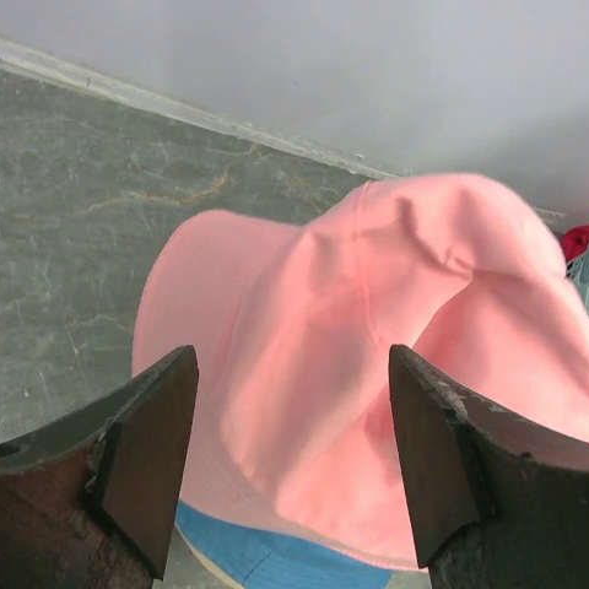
If the camera were focused on the pink hat at (442,266), would switching to the blue hat at (259,558) mean focusing farther away?
a: yes b: no
Answer:
a
Looking at a see-through print of this image from behind, is the blue hat at (259,558) to the left or right of the pink hat at (442,266)?
a: left b: right
Answer:
b
Rotate the picture 90 degrees anticlockwise: which edge, top or bottom, is the pink hat at (442,266) now closer to?
a: top b: bottom
Answer:
a
Would a camera move just long enough to touch the pink hat at (442,266) be too short to touch the blue hat at (259,558)?
a: no b: yes
Answer:
b
